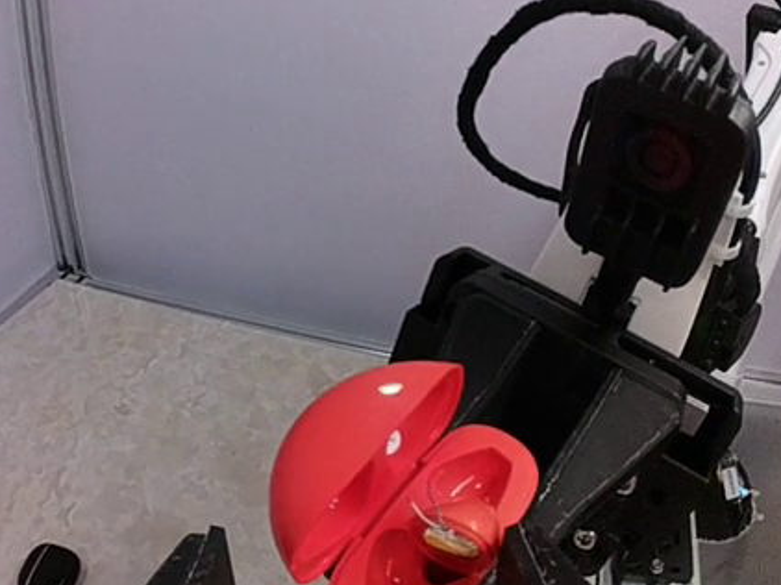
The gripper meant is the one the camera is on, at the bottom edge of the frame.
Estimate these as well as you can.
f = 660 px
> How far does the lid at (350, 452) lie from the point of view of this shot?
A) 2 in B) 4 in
B
